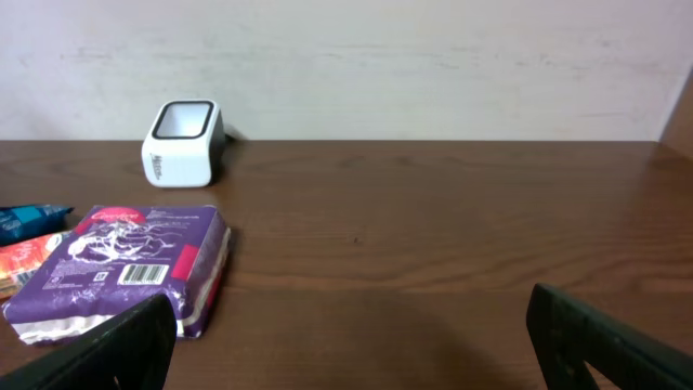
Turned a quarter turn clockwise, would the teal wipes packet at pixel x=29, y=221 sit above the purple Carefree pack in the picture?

yes

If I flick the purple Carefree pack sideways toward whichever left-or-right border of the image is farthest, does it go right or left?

right

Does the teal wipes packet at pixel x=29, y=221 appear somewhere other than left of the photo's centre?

no

